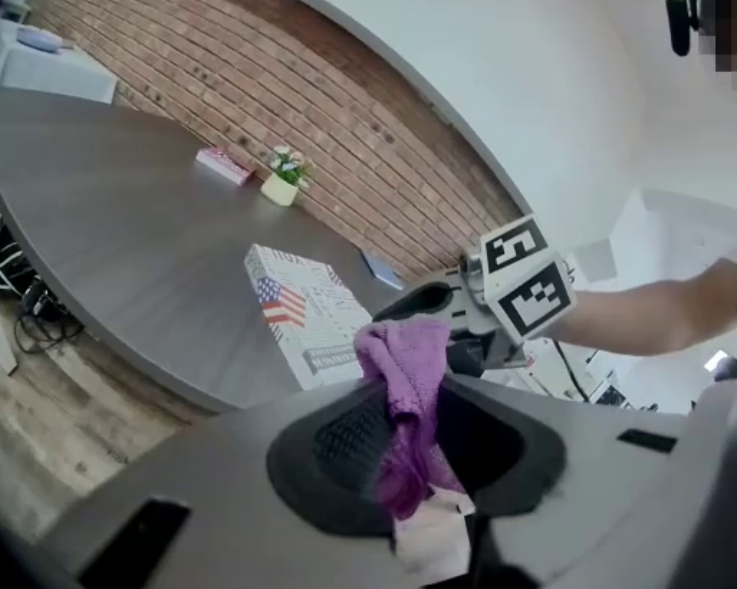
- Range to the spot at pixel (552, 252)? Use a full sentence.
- Relative to the camera, the spot at pixel (552, 252) sits at a depth of 4.5 inches.
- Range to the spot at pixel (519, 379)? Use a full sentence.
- Relative to the camera, the spot at pixel (519, 379) sits at a depth of 41.3 inches.
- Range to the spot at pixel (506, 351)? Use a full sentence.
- Relative to the camera, the spot at pixel (506, 351) sits at a depth of 6.8 inches.
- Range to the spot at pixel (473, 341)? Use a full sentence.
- Relative to the camera, the spot at pixel (473, 341) sits at a depth of 7.1 inches.
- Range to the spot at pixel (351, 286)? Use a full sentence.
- Relative to the camera, the spot at pixel (351, 286) sits at a depth of 21.5 inches.
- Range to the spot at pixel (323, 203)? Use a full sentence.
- Relative to the camera, the spot at pixel (323, 203) sits at a depth of 32.8 inches.
